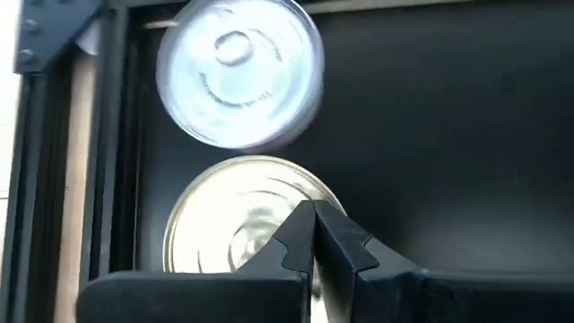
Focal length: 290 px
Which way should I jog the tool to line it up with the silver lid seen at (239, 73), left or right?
left
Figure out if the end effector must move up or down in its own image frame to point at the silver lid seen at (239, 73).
up
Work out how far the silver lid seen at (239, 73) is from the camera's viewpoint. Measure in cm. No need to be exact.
14 cm
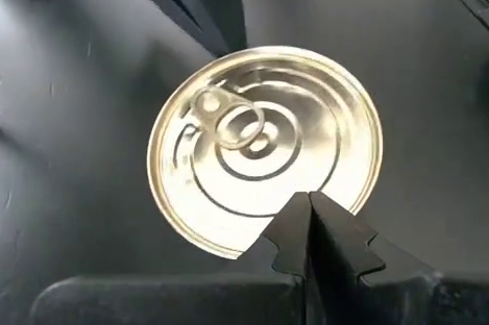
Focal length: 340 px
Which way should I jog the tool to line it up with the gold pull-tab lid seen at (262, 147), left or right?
left
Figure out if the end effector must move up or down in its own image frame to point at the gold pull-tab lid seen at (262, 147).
up
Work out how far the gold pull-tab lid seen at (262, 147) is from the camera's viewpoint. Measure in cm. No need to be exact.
13 cm
